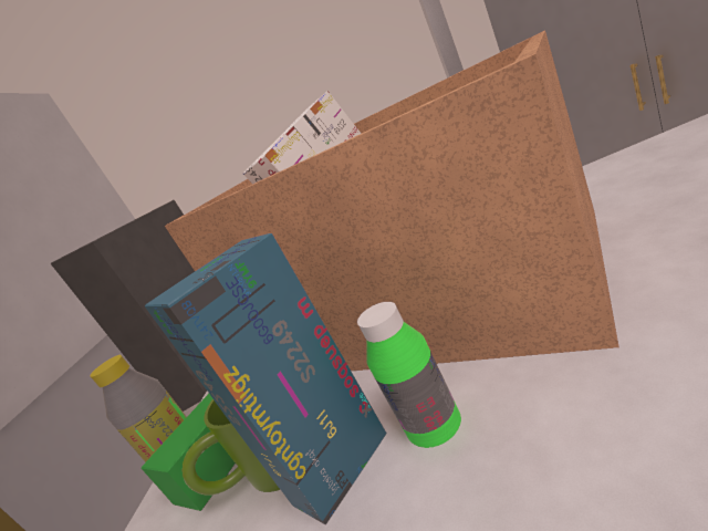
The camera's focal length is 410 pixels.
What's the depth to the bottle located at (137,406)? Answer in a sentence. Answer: Measured from the camera, the bottle located at (137,406) is 376 millimetres away.
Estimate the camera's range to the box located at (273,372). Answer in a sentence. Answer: From the viewpoint of this photo, the box located at (273,372) is 269 millimetres away.
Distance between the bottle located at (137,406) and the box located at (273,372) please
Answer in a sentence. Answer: The distance from the bottle located at (137,406) to the box located at (273,372) is 191 millimetres.
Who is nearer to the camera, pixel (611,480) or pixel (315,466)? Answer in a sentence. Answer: Pixel (611,480) and pixel (315,466) differ in depth, and the closer of them is pixel (611,480).
